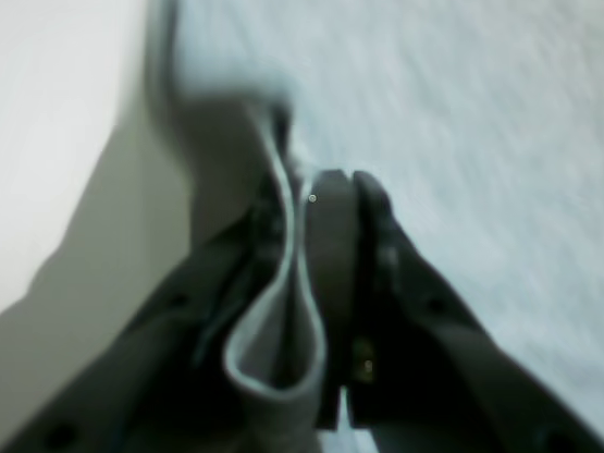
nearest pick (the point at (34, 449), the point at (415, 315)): The point at (34, 449).
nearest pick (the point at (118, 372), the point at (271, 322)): The point at (118, 372).
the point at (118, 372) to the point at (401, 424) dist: 0.043 m.
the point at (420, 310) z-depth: 0.084 m.
